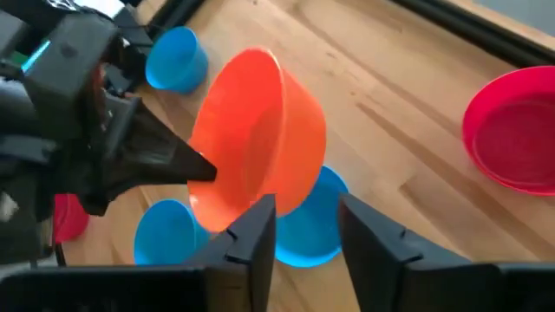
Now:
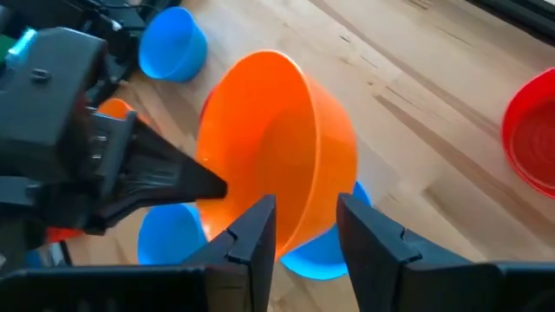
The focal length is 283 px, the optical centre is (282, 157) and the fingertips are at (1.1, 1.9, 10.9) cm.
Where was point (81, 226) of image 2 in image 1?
[85, 193]
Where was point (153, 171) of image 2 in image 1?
[151, 149]
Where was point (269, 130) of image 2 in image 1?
[256, 125]
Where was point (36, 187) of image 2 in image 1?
[51, 151]
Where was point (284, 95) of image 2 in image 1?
[272, 92]
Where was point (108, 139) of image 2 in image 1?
[114, 116]
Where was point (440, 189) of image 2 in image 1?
[414, 185]
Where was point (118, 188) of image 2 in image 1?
[119, 158]
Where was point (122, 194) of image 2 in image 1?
[122, 164]
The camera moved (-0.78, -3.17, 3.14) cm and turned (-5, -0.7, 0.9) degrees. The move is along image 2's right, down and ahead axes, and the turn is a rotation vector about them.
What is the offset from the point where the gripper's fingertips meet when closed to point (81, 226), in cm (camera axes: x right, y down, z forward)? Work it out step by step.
Same point in image 1: (85, 193)
Lens distortion: small
Without the rotation = (85, 193) rotated by (5, 0.7, -0.9) degrees = (92, 171)
Parallax in y = 171 - 226 = -55 px
Pixels from centre = 171 - 157 = 14 px
Depth = (focal length · move down - pixels from centre · move ahead) / parallax = (283 · (-3.17) - 14 · 3.14) / (-55) = (-897.11 - 43.96) / (-55) = -941.07 / (-55) = 17.1 cm
Right of the camera ≈ -12.3 cm
Down from the camera ≈ 4.3 cm
From the fingertips = (right, down, depth) - fingertips = (-12.3, 4.3, 17.1) - (1.1, 1.9, 10.9) = (-13.4, 2.4, 6.2) cm
Is that point where the fingertips would close? no
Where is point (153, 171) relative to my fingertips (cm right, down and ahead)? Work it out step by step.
Same point in image 1: (151, 149)
Lens distortion: small
Without the rotation = (151, 149) rotated by (5, 0.7, -0.9) degrees = (154, 126)
Parallax in y = 126 - 171 = -45 px
Pixels from centre = 126 - 157 = -31 px
Depth = (focal length · move down - pixels from centre · move ahead) / parallax = (283 · (-3.17) - (-31) · 3.14) / (-45) = (-897.11 - (-97.34)) / (-45) = -799.77 / (-45) = 17.8 cm
Right of the camera = (x - centre x) · depth / focal length = (153 - 282) · 17.8 / 283 = -8.1 cm
Down from the camera = (y - centre y) · depth / focal length = (171 - 157) · 17.8 / 283 = 0.9 cm
From the fingertips = (right, down, depth) - fingertips = (-8.1, 0.9, 17.8) - (1.1, 1.9, 10.9) = (-9.2, -1.0, 6.9) cm
Is that point where the fingertips would close? no
